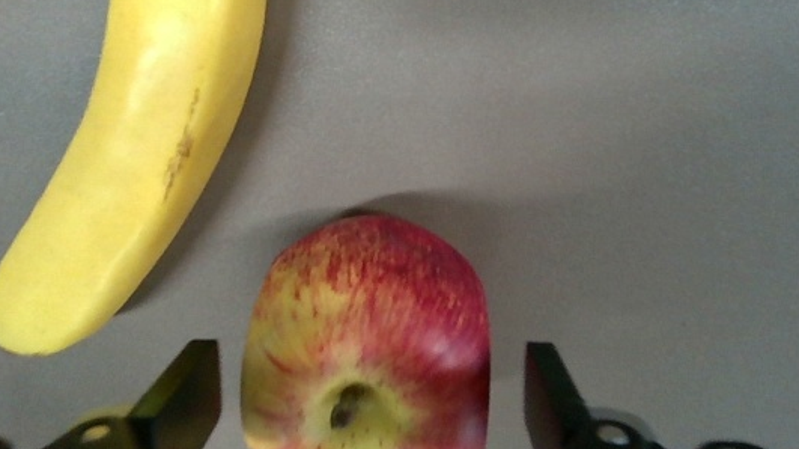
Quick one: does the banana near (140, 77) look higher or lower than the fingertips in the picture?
higher
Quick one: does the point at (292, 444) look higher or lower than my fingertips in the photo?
lower
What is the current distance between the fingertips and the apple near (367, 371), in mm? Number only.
36
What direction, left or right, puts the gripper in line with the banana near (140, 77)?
left
